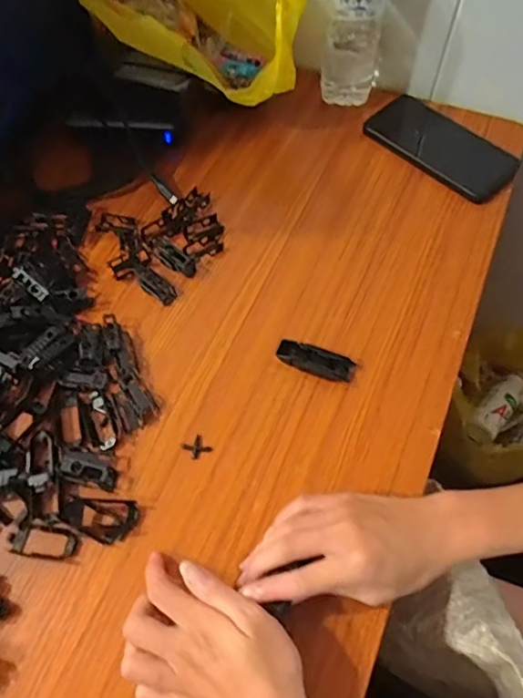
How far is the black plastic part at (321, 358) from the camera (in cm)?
44.6
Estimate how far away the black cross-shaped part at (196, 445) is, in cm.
41.6
